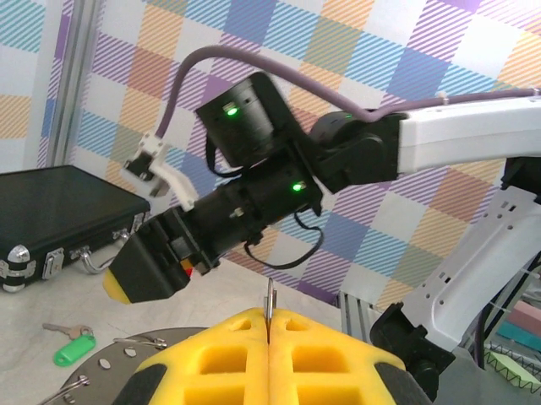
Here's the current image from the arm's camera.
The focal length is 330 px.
1. Does the spot at pixel x=158, y=248 lie farther from the camera than the spot at pixel x=483, y=324?
Nope.
2. What distance separates the spot at pixel x=314, y=198 from the camera?
Around 11.2 inches.
3. which of the spot at pixel x=333, y=226 and the spot at pixel x=439, y=110 does the camera see from farther away
The spot at pixel x=333, y=226, I'd say.
4. Looking at this photo, what's the depth of the spot at pixel x=30, y=166?
It's 29.4 inches away.
5. I'd like the distance from the camera to the spot at pixel x=195, y=18.
About 26.9 inches.
